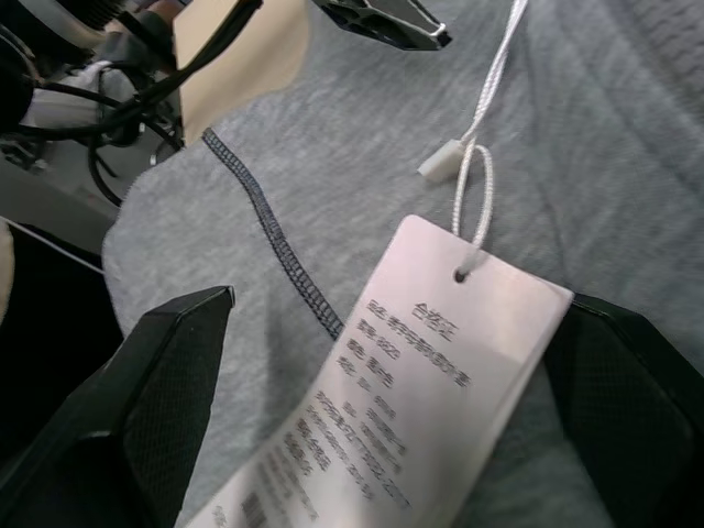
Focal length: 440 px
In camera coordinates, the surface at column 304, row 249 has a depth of 12.8 cm.
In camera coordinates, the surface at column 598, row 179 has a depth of 8.7 cm.
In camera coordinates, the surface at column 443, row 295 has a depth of 9.1 cm.
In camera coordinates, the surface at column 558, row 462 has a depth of 7.9 cm.
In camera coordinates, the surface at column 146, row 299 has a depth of 15.2 cm.
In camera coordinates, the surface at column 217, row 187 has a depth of 16.1 cm.
